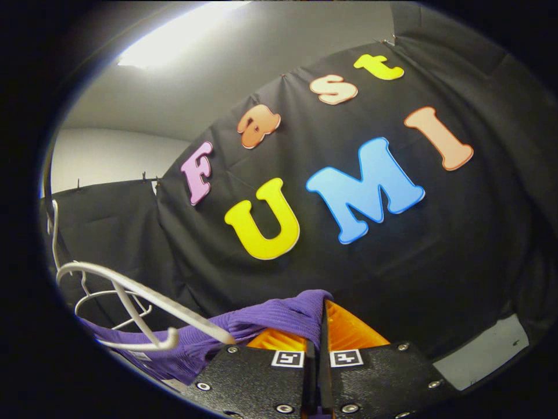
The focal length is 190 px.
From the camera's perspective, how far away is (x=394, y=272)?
1.503 feet

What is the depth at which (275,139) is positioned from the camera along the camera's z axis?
725mm

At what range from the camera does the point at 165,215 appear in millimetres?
1039

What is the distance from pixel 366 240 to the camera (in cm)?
51.1

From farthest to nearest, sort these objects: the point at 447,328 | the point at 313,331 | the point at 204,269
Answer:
the point at 204,269 → the point at 447,328 → the point at 313,331

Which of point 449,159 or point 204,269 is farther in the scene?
point 204,269

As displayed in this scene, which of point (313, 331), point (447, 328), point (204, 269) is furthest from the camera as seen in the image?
point (204, 269)

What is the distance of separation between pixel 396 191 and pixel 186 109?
8.432 feet

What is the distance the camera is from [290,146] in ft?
2.236

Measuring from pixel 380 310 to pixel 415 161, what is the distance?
571 mm

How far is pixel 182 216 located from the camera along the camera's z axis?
3.179 ft

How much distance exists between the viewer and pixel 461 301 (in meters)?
0.317

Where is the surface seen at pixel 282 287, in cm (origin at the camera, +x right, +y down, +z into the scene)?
(0.3, 31.5, 61.8)

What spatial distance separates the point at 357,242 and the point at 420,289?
0.952ft

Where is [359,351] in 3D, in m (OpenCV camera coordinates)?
(0.032, 0.075, 0.055)

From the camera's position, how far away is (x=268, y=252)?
0.668m

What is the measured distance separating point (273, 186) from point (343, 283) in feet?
1.511

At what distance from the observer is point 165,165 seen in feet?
7.141

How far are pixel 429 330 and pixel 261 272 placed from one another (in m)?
0.710

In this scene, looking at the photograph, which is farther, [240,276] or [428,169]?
[240,276]

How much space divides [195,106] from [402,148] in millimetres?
2483

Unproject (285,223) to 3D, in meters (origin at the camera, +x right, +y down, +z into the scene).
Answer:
(0.021, 0.054, 0.649)

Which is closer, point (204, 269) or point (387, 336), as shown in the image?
point (387, 336)
